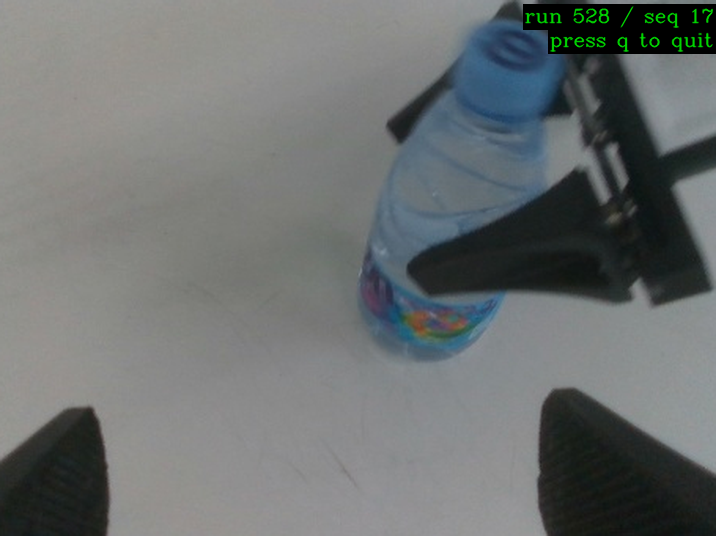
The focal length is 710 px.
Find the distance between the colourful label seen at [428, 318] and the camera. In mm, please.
288 mm
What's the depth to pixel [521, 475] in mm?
310 mm
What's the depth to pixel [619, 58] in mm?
223 mm
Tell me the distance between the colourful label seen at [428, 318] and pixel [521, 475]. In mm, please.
83 mm
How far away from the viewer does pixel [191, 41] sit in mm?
480 mm
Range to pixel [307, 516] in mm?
295 mm
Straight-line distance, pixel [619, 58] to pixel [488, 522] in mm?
185 mm
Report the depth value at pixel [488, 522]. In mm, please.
297 mm
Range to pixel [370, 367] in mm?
338 mm
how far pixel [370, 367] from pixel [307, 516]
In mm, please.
76 mm
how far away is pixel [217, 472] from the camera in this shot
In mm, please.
304 mm
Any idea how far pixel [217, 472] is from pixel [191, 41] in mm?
304 mm
